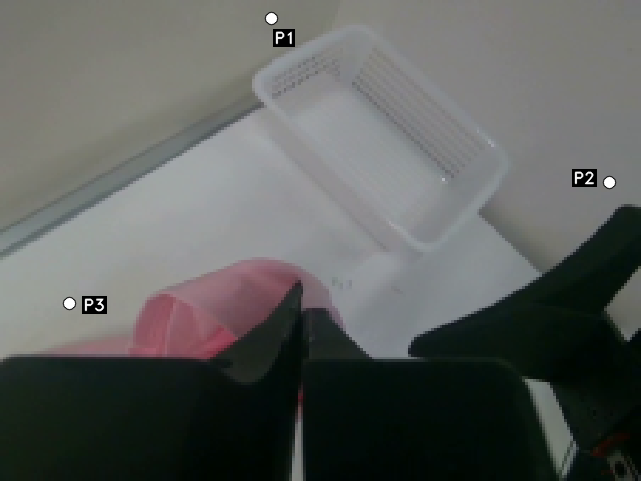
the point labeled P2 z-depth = 55.6 cm
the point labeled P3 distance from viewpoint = 45.2 cm
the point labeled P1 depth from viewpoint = 55.8 cm
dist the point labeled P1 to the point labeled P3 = 46.1 cm
